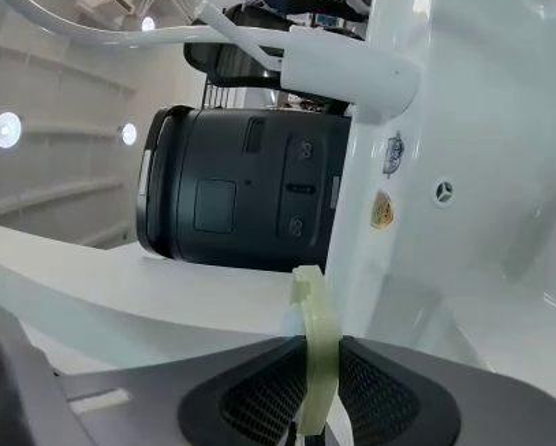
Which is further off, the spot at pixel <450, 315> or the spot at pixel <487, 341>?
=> The spot at pixel <450, 315>
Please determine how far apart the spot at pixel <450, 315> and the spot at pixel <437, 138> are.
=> 158 millimetres
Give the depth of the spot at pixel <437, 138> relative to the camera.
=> 124 millimetres
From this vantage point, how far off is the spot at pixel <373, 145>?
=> 203 millimetres
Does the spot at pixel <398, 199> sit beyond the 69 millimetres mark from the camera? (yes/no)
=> Yes
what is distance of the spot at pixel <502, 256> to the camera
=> 115 millimetres
